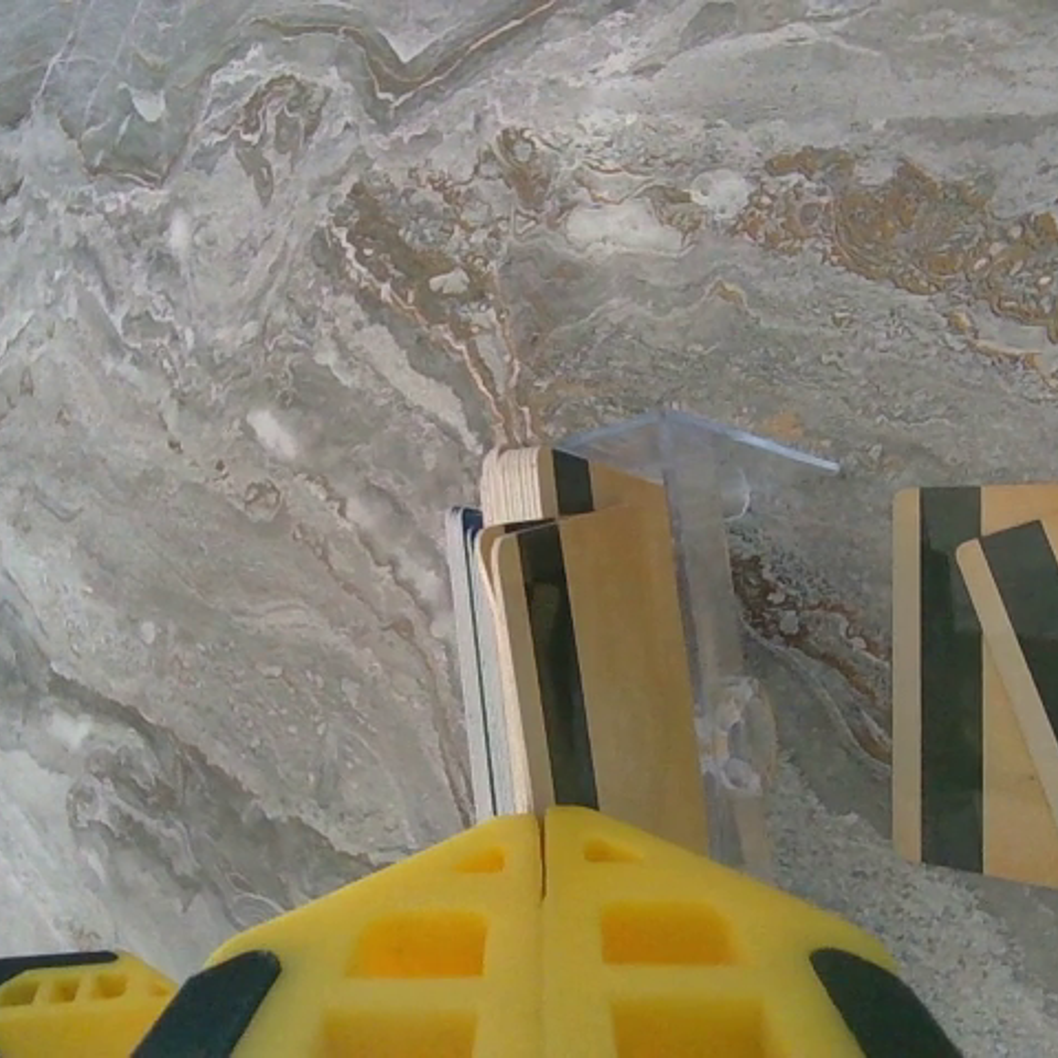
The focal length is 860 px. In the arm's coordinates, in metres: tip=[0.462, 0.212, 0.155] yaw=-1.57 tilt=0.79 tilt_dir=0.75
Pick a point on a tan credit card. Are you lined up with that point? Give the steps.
Tan credit card: at (631, 662)
Spot straight below the gripper: (673, 802)
Gap right in the picture ≈ -0.004 m
Gap up in the picture ≈ 0.020 m
Picture right, in the arm's axes = (cos(yaw), sin(yaw)) = (cos(-1.57), sin(-1.57)) = (0.001, -1.000)
Picture up, in the arm's axes = (-sin(yaw), cos(yaw)) = (1.000, 0.001)
Move = gap right × picture right + gap up × picture up = -0.004 × (0.001, -1.000) + 0.020 × (1.000, 0.001) = (0.020, 0.004) m
New position = tip + move = (0.462, 0.212) + (0.020, 0.004) = (0.482, 0.216) m
Distance to move = √(0.020² + 0.004²) = 0.02040 m
Lined up (within 0.02 m)? 0.02040 ≥ 0.02, so no
